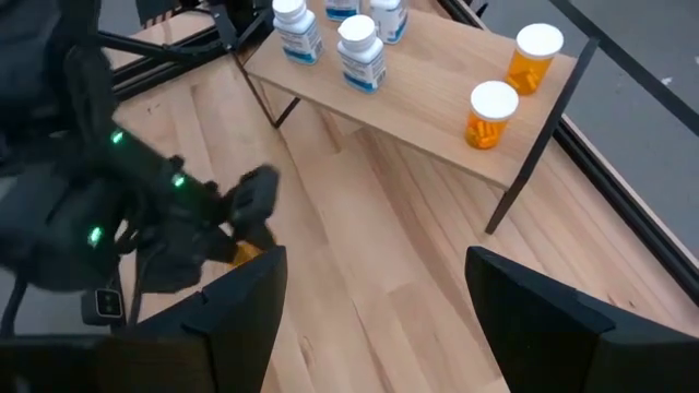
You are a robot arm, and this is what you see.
Should the TCP slide left or right to align with the translucent orange white-capped bottle at column 540, row 37? Reply in plain English. -> Horizontally, the translucent orange white-capped bottle at column 540, row 37 is offset from the gripper to the right.
How far do the fingertips need to slide left or right to match up with the white cap at column 494, row 94 in centimetres? Round it. Reply in plain English. -> Seen from the wrist camera, the white cap at column 494, row 94 is offset from the fingertips by 13 cm right.
Which one, up or down in the camera frame, makes the tool point straight at the translucent orange white-capped bottle at column 540, row 37? Reply in plain English. -> To be aimed dead at the translucent orange white-capped bottle at column 540, row 37, I should move in my camera view up.
In the camera's picture, would you move the gripper up or down to point at the white cap at column 494, row 94? Reply in plain English. -> In the camera picture, the vertical way to aim at the white cap at column 494, row 94 is up.
Along the viewing direction, how far away is the white bottle at column 360, row 45 in centimetres? Round it. Reply in plain English. -> The camera sees the white bottle at column 360, row 45 at a depth of 39 cm.
What vertical offset, in the gripper frame, lies between the white bottle at column 360, row 45 and the gripper's approach axis in centimetres? Round it. Reply in plain English. -> From the hand camera's perspective, the white bottle at column 360, row 45 is offset from the gripper centerline by 8 cm up.
